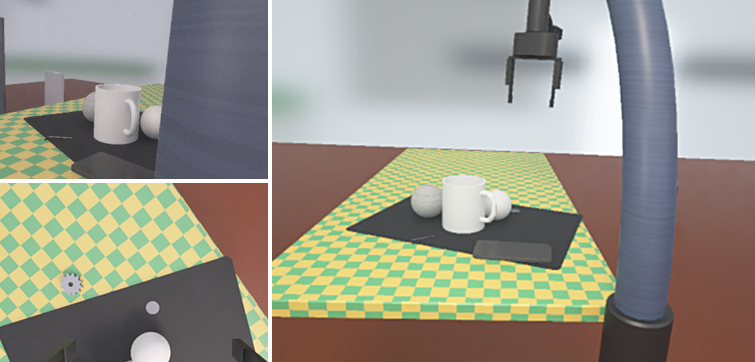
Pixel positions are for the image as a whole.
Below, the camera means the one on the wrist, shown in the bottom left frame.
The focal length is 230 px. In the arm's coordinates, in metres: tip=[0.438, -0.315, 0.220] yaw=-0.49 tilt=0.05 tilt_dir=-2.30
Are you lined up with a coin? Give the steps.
Coin: pixel (152, 307)
Going straight down, the gripper lands at: (156, 291)
Error right in the image ~ -0.007 m
Error up in the image ~ -0.029 m
Image right, in the arm's axes = (cos(yaw), sin(yaw)) = (cos(-0.49), sin(-0.49)) = (0.882, -0.471)
Image up, in the arm's axes = (-sin(yaw), cos(yaw)) = (0.471, 0.882)
Move = error right * image right + error up * image up = -0.007 * (0.882, -0.471) + (-0.029) * (0.471, 0.882) = (-0.020, -0.022) m
Target = tip + move = (0.438, -0.315) + (-0.020, -0.022) = (0.418, -0.337) m
Length of the move = sqrt((-0.020)**2 + (-0.022)**2) = 0.030 m
Lined up (within 0.02 m)? 0.030 >= 0.02, so no
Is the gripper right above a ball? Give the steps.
Ball: pixel (150, 352)
Going straight down, the gripper lands at: (156, 291)
Error right in the image ~ -0.008 m
Error up in the image ~ -0.086 m
Image right, in the arm's axes = (cos(yaw), sin(yaw)) = (cos(-0.49), sin(-0.49)) = (0.882, -0.471)
Image up, in the arm's axes = (-sin(yaw), cos(yaw)) = (0.471, 0.882)
Move = error right * image right + error up * image up = -0.008 * (0.882, -0.471) + (-0.086) * (0.471, 0.882) = (-0.048, -0.072) m
Target = tip + move = (0.438, -0.315) + (-0.048, -0.072) = (0.390, -0.387) m
Length of the move = sqrt((-0.048)**2 + (-0.072)**2) = 0.087 m
Lined up (within 0.02 m)? 0.087 >= 0.02, so no
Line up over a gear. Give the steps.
Gear: pixel (68, 285)
Going straight down, the gripper lands at: (156, 291)
Error right in the image ~ -0.153 m
Error up in the image ~ 0.011 m
Image right, in the arm's axes = (cos(yaw), sin(yaw)) = (cos(-0.49), sin(-0.49)) = (0.882, -0.471)
Image up, in the arm's axes = (-sin(yaw), cos(yaw)) = (0.471, 0.882)
Move = error right * image right + error up * image up = -0.153 * (0.882, -0.471) + 0.011 * (0.471, 0.882) = (-0.130, 0.082) m
Target = tip + move = (0.438, -0.315) + (-0.130, 0.082) = (0.308, -0.233) m
Length of the move = sqrt((-0.130)**2 + 0.082**2) = 0.154 m
Lined up to begin with (within 0.02 m)? 0.154 >= 0.02, so no
